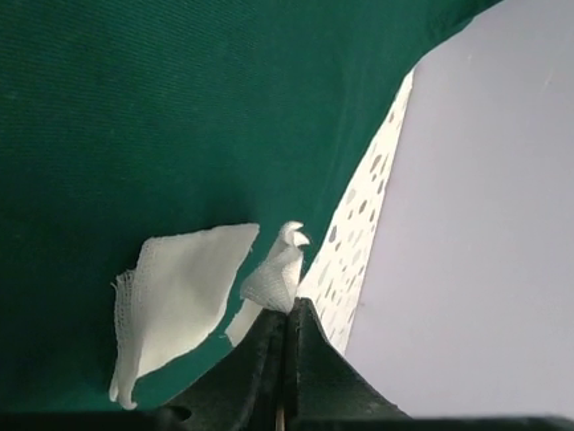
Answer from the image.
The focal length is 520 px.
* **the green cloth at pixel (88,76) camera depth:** 10 centimetres
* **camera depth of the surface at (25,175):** 9 centimetres
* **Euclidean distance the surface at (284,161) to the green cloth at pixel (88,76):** 10 centimetres
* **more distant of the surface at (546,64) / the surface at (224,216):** the surface at (546,64)
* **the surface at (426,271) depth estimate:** 50 centimetres
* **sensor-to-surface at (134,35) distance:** 10 centimetres
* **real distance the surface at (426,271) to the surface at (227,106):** 40 centimetres
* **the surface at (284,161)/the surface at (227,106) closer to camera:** the surface at (227,106)
